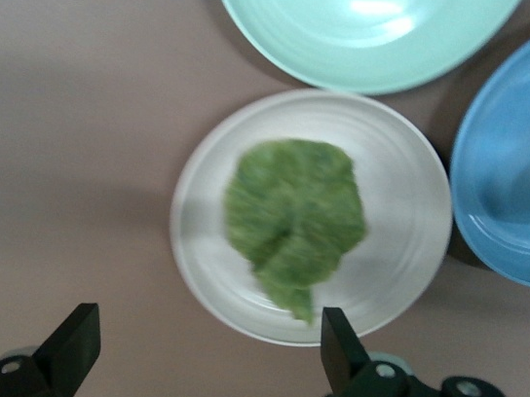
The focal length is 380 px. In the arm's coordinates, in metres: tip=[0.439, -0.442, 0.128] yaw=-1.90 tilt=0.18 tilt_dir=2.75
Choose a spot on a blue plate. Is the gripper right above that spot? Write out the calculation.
Blue plate: at (497, 163)
Where the gripper would land: (222, 222)
Offset right in the picture ≈ 0.199 m
Offset up in the picture ≈ 0.042 m
Picture right, in the arm's axes = (cos(yaw), sin(yaw)) = (cos(-1.90), sin(-1.90)) = (-0.323, -0.946)
Picture up, in the arm's axes = (-sin(yaw), cos(yaw)) = (0.946, -0.323)
Move = offset right · picture right + offset up · picture up = 0.199 · (-0.323, -0.946) + 0.042 · (0.946, -0.323) = (-0.025, -0.202) m
New position = tip + move = (0.439, -0.442) + (-0.025, -0.202) = (0.414, -0.644) m
Distance to move = √((-0.025)² + (-0.202)²) = 0.204 m
Lined up (within 0.02 m)? 0.204 ≥ 0.02, so no
